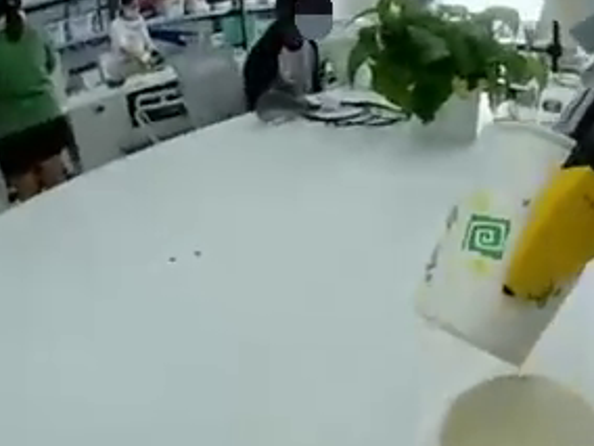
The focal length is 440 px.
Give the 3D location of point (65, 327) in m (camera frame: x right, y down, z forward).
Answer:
(-0.272, 0.110, 0.451)

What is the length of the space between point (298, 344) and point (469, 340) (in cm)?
25.1

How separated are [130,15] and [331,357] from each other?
15.164ft

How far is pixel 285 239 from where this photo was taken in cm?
55.4

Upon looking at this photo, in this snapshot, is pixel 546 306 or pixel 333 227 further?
pixel 333 227

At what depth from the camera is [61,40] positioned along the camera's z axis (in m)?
4.17

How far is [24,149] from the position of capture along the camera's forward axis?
200.7 cm

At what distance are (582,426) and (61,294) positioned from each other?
1.860ft

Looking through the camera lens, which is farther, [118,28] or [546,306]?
[118,28]

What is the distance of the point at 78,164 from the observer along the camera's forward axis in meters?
2.49

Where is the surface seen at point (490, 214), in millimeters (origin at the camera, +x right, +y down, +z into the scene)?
(71, -4, 153)

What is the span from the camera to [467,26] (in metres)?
0.72

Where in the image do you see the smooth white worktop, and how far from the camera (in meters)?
(176,298), 0.472 meters

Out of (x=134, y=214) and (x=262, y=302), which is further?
(x=134, y=214)

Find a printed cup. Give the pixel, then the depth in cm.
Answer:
(473,266), 15.2 cm

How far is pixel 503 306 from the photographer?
142 millimetres

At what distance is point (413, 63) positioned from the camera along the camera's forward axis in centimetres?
76.6

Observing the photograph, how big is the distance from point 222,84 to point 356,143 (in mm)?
1373

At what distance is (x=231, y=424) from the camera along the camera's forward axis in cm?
31.1
